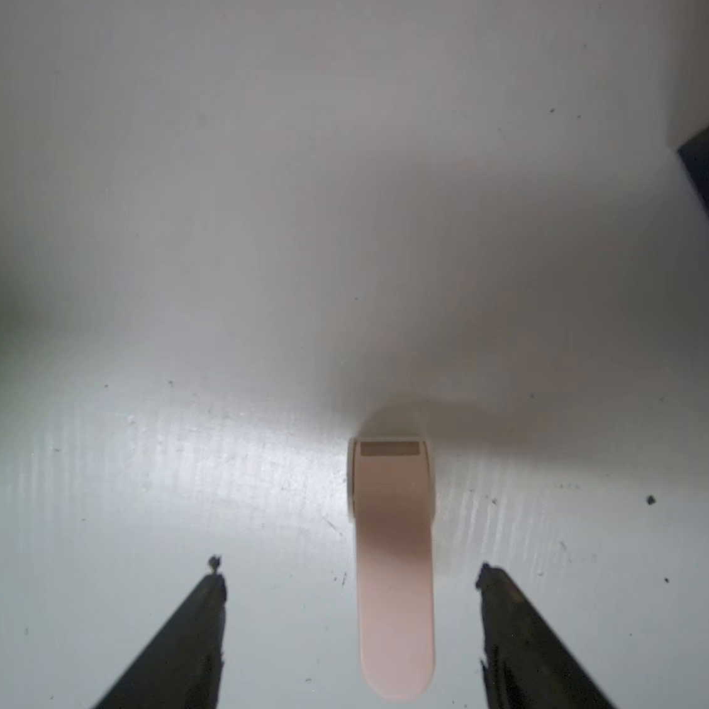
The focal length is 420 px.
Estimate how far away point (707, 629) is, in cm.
15.6
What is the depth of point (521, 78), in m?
0.13
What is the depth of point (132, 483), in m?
0.16
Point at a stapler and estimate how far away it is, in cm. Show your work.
Pixel: (394, 577)
Opposite edges: (356, 569), (432, 567)
Apparent size = sqrt((432 - 356)**2 + (569 - 567)**2) = 76 px
True size ~ 2.2 cm
Distance = focal length * true size / apparent size = 420 * 2.2 / 76 = 12.2 cm
